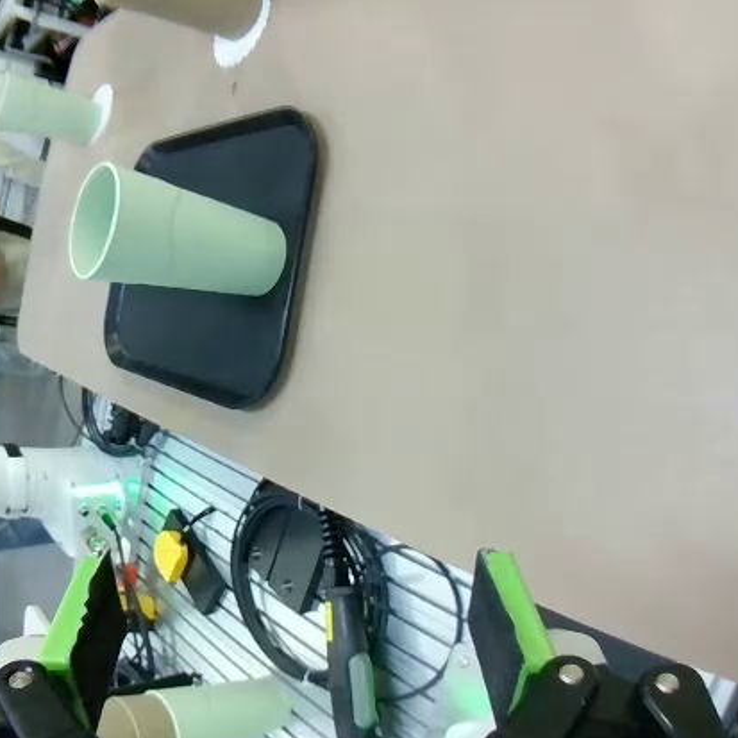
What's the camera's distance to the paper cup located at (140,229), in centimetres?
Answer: about 43 centimetres
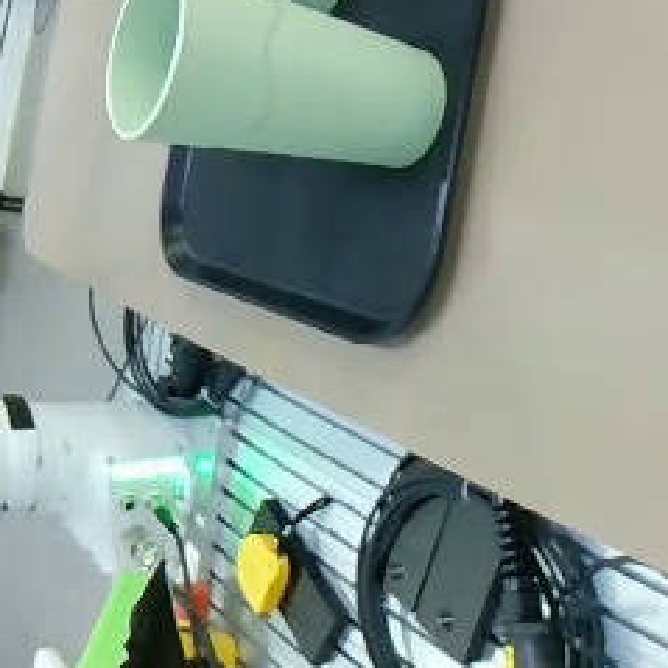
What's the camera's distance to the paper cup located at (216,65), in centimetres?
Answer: about 43 centimetres
